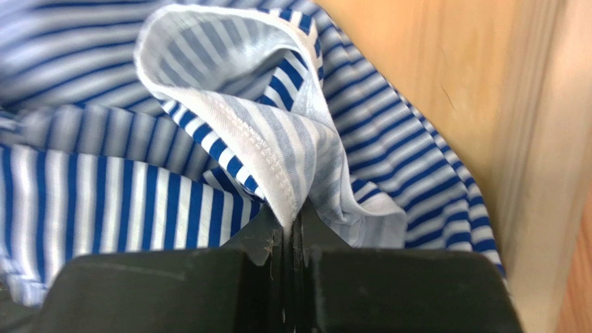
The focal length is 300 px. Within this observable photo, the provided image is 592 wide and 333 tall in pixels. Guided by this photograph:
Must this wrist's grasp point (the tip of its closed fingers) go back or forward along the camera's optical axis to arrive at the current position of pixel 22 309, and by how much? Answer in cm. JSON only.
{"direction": "forward", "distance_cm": 13.5}

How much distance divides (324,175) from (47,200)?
115mm

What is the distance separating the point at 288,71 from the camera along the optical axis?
136mm

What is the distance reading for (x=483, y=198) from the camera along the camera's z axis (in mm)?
142

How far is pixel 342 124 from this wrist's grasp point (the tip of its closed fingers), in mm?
46

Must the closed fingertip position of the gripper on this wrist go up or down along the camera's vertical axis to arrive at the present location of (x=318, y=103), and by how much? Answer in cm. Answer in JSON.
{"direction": "up", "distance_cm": 4.3}

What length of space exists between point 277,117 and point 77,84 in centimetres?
10.0

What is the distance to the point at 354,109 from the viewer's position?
0.151m

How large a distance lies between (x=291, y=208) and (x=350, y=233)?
45 millimetres

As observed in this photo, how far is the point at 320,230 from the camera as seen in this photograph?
0.315ft

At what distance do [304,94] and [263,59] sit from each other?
0.090ft

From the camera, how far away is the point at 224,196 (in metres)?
0.132

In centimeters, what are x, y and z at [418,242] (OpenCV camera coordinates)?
(5.9, 3.6, 13.8)

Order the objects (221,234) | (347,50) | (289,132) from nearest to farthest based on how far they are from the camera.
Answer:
(289,132) → (221,234) → (347,50)

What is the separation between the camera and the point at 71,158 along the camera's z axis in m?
0.124

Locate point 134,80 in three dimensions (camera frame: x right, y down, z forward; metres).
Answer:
(-0.077, -0.042, 0.144)

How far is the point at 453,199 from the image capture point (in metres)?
0.135

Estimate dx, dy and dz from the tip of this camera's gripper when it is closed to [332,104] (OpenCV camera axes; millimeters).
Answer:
(21, -48, 1)

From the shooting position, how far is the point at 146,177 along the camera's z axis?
129 millimetres

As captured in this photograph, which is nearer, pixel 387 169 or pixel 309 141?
pixel 309 141

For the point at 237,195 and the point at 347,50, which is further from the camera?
the point at 347,50

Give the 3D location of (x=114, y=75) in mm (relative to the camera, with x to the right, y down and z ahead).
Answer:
(-85, -43, 142)

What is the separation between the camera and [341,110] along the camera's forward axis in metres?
0.151

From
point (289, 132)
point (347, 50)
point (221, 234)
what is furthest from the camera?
point (347, 50)

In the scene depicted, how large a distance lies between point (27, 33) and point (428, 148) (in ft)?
0.617

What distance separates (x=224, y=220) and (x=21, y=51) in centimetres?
11.5
